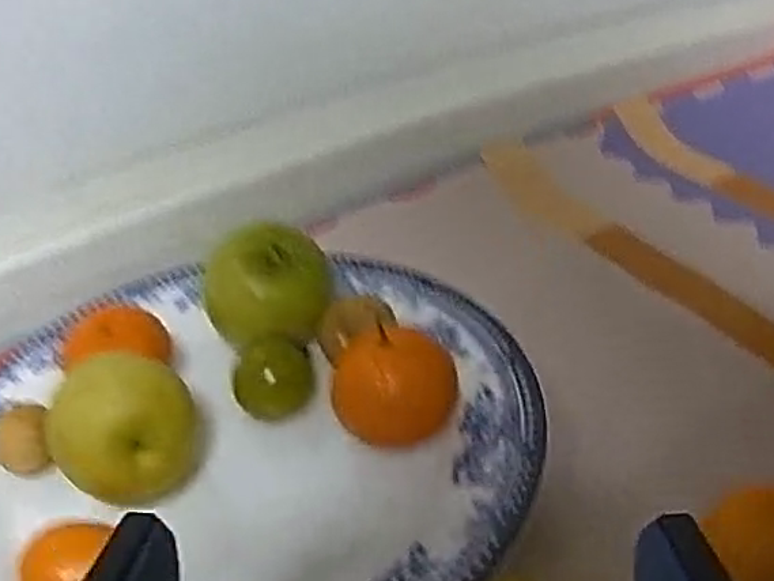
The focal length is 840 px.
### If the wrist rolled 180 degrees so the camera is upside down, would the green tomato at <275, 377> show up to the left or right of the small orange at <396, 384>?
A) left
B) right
B) right

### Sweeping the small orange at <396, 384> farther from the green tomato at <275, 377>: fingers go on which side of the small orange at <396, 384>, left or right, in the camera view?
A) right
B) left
B) left

